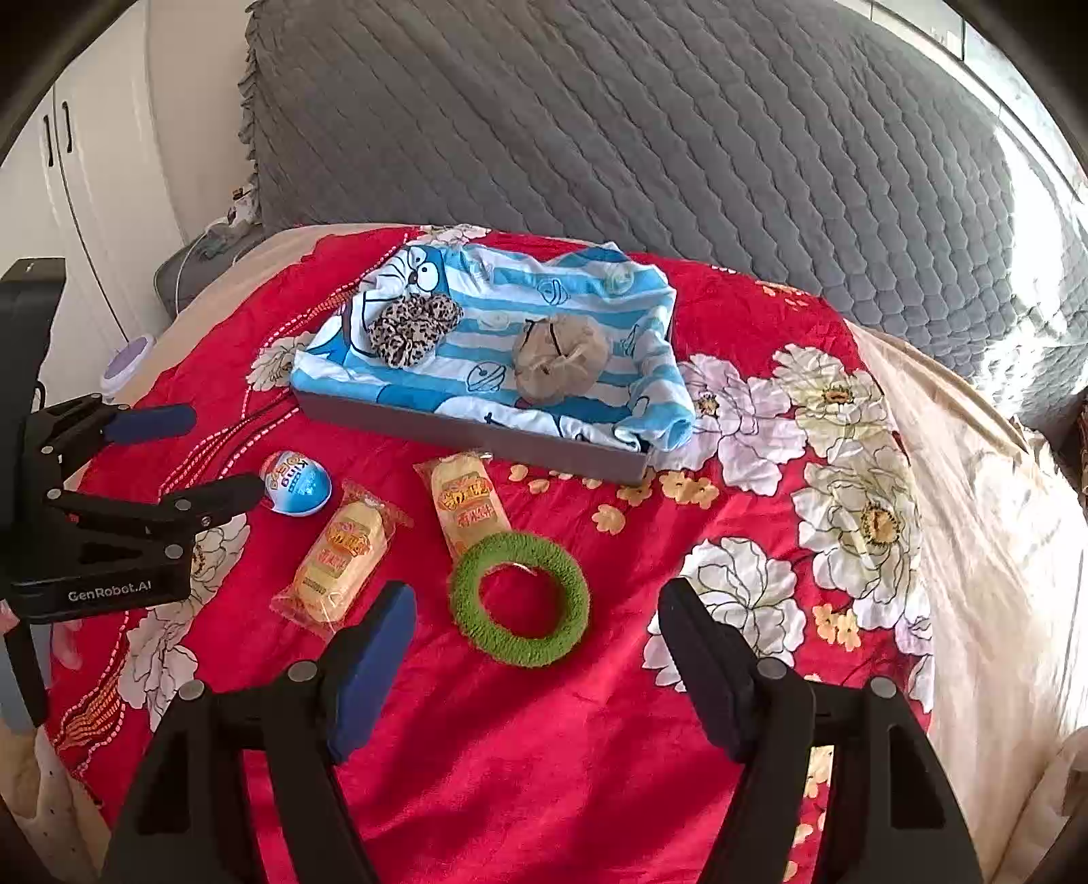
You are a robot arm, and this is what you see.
In this image, is the green fuzzy scrunchie near (515, 547) narrower than 10 centimetres? (yes/no)
Answer: yes
Tell me the distance from the viewpoint to the red floral blanket near (579, 768). [centimetres]
Answer: 18.8
